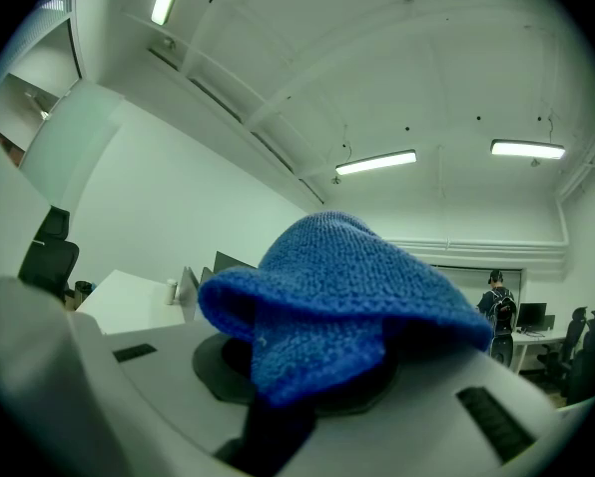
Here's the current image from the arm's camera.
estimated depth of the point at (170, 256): 4.9 feet
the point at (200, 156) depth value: 5.6 feet
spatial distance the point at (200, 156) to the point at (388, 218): 11.3 feet
